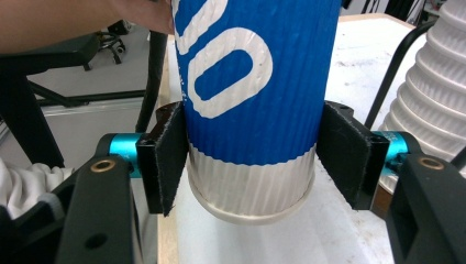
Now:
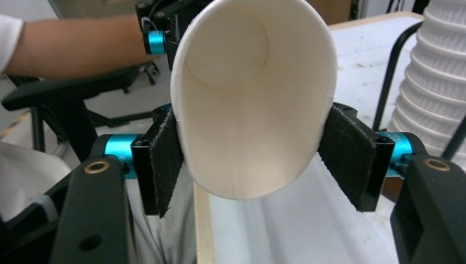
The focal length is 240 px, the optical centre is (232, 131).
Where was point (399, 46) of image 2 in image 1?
[405, 46]
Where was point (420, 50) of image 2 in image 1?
[429, 51]
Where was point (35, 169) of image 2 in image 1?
out of view
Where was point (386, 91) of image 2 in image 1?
[382, 96]
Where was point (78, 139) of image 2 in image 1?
[19, 121]
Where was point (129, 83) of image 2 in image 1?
[85, 59]
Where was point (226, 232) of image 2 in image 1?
[194, 248]
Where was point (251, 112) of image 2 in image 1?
hidden
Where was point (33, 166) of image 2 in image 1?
out of view
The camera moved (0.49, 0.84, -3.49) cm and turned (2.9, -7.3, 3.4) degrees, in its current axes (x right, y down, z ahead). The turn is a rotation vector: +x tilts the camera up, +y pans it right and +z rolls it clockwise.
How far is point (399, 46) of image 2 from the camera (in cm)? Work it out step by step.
Match in image 1: (405, 46)
Lens distortion: small
With the camera's turn undone = (405, 46) rotated by (-2.9, 7.3, -3.4) degrees = (447, 39)
Shift in x = 447 - 399 = 48 px
Pixels from centre = 447 - 232 = 215 px
Depth = (focal length * move right - pixels from centre * move ahead) / shift = (240 * 0.49 - 215 * (-3.49)) / 48 = (117.6 - (-750.35)) / 48 = 867.95 / 48 = 18.1 cm
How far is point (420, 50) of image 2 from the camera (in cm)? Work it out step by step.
Match in image 1: (429, 51)
Lens distortion: small
With the camera's turn undone = (429, 51) rotated by (-2.9, 7.3, -3.4) degrees = (476, 42)
Shift in x = 476 - 420 = 56 px
Pixels from centre = 476 - 232 = 244 px
Depth = (focal length * move right - pixels from centre * move ahead) / shift = (240 * 0.49 - 244 * (-3.49)) / 56 = (117.6 - (-851.56)) / 56 = 969.16 / 56 = 17.3 cm
